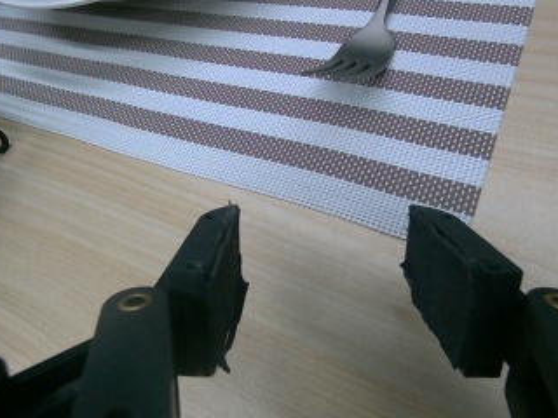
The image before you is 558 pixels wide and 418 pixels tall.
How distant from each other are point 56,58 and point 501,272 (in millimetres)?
251

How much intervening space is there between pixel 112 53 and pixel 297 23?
104 mm

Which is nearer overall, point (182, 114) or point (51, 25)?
point (182, 114)

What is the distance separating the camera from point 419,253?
89 millimetres

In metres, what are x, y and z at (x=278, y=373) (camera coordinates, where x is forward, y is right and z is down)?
(0.115, 0.000, 0.050)

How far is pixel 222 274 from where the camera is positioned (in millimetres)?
80

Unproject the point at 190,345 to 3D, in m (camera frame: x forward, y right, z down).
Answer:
(0.072, -0.017, 0.026)

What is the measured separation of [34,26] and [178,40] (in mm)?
117

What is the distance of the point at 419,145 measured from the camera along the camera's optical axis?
5.42 inches

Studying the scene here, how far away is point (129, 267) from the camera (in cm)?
14.5

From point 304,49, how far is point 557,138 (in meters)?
0.109

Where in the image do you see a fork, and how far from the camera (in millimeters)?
[367,47], 160 millimeters

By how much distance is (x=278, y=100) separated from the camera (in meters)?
0.165

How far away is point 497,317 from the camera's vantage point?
0.222 feet

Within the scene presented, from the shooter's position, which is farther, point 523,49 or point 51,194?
point 51,194

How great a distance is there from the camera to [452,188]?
12.7 cm

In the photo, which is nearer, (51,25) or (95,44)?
(95,44)

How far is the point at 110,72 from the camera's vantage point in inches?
8.01
